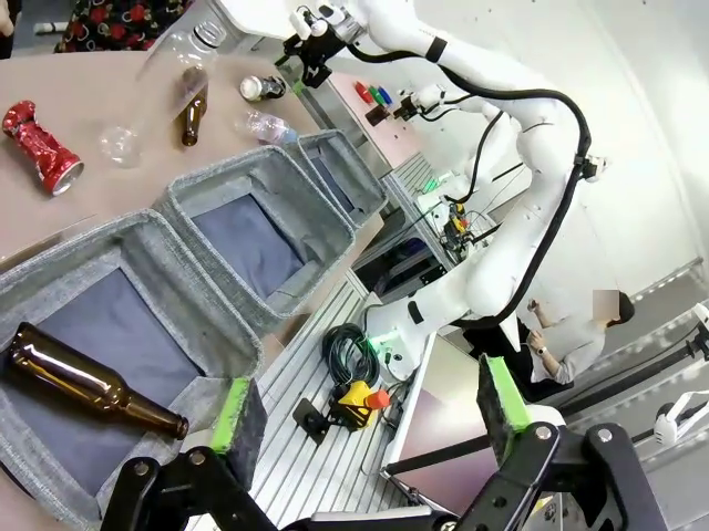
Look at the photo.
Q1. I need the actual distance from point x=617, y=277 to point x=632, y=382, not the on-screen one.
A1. Straight line: 366.5 cm.

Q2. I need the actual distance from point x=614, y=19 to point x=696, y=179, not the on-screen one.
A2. Straight line: 158.6 cm.

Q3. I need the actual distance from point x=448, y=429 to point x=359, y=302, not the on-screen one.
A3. Straight line: 41.7 cm.

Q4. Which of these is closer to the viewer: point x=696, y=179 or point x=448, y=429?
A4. It looks like point x=448, y=429 is nearer.

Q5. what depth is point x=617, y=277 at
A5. 340.2 cm from the camera.

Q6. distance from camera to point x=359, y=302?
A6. Estimated at 110.0 cm.

